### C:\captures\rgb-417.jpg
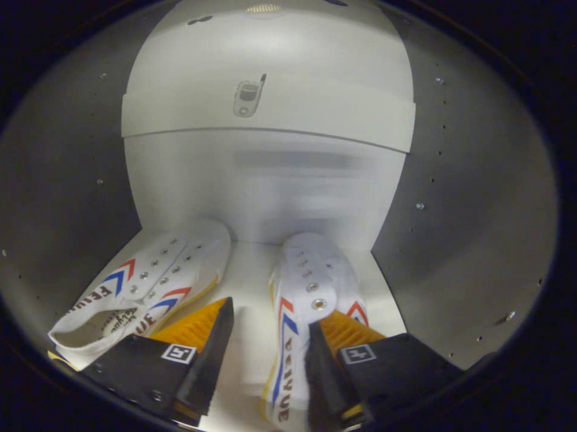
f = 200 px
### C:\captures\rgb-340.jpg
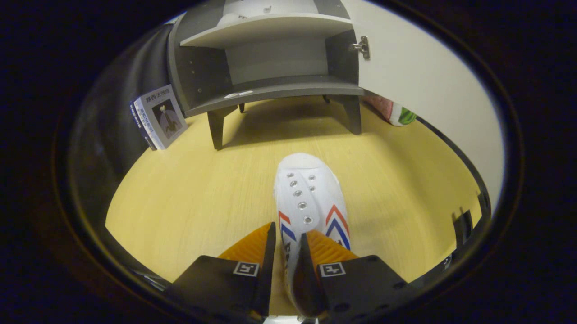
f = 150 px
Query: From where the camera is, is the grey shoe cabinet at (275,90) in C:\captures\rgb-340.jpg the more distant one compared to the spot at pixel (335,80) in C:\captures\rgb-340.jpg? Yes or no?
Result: No
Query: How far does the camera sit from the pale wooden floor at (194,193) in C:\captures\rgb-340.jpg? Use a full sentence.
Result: In camera coordinates, the pale wooden floor at (194,193) in C:\captures\rgb-340.jpg has a depth of 22.8 centimeters.
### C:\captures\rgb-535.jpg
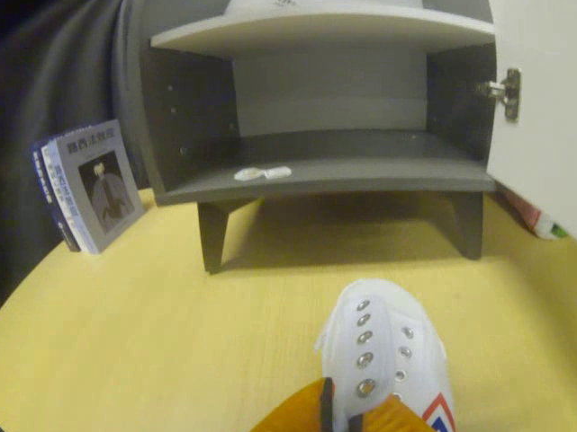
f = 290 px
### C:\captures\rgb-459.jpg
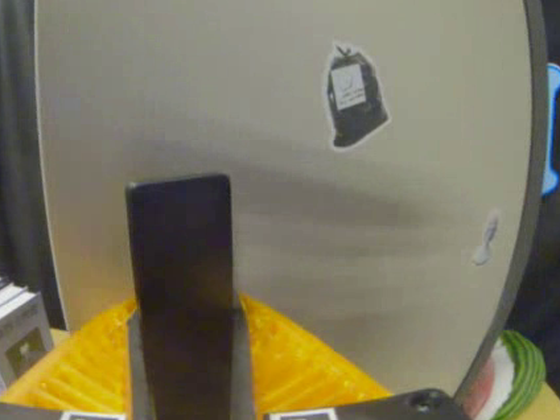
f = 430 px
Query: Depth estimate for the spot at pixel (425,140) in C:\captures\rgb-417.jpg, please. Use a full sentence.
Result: The spot at pixel (425,140) in C:\captures\rgb-417.jpg sits 14.5 centimeters from the camera.
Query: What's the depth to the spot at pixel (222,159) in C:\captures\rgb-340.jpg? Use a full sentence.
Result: The spot at pixel (222,159) in C:\captures\rgb-340.jpg sits 29.5 centimeters from the camera.
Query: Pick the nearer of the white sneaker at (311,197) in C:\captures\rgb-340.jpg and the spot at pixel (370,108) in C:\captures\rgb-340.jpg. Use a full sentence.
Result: In the comparison between the white sneaker at (311,197) in C:\captures\rgb-340.jpg and the spot at pixel (370,108) in C:\captures\rgb-340.jpg, the closer to the camera is the white sneaker at (311,197) in C:\captures\rgb-340.jpg.
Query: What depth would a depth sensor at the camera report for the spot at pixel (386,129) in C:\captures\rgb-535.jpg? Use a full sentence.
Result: The camera is separated from the spot at pixel (386,129) in C:\captures\rgb-535.jpg by 50.4 centimeters.
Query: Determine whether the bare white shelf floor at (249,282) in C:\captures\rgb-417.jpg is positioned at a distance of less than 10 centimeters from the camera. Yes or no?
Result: No
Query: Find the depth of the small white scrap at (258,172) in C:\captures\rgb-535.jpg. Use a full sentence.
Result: The small white scrap at (258,172) in C:\captures\rgb-535.jpg has a depth from the camera of 30.5 centimeters.
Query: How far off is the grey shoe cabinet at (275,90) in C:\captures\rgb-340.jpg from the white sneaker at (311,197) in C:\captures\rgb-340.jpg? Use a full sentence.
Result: From the white sneaker at (311,197) in C:\captures\rgb-340.jpg to the grey shoe cabinet at (275,90) in C:\captures\rgb-340.jpg it is 21.1 centimeters.
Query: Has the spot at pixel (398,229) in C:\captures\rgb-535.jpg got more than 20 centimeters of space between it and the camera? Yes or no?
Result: Yes
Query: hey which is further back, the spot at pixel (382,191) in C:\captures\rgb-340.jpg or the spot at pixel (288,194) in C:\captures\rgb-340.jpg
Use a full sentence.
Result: Of the spot at pixel (382,191) in C:\captures\rgb-340.jpg and the spot at pixel (288,194) in C:\captures\rgb-340.jpg, the more remote from the camera is the spot at pixel (382,191) in C:\captures\rgb-340.jpg.
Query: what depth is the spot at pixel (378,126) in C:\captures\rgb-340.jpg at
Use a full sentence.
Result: From the lens, the spot at pixel (378,126) in C:\captures\rgb-340.jpg is about 34.1 centimeters away.
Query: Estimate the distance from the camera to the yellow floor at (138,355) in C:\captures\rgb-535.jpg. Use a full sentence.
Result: As far as I can tell, the yellow floor at (138,355) in C:\captures\rgb-535.jpg is 24.7 centimeters from the camera.
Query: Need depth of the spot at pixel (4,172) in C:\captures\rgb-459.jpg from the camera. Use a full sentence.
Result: The camera's distance to the spot at pixel (4,172) in C:\captures\rgb-459.jpg comes out to 83.7 centimeters.
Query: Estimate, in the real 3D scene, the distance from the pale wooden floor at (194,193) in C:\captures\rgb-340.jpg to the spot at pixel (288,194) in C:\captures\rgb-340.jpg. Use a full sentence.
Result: distance from the pale wooden floor at (194,193) in C:\captures\rgb-340.jpg to the spot at pixel (288,194) in C:\captures\rgb-340.jpg is roughly 19.4 centimeters
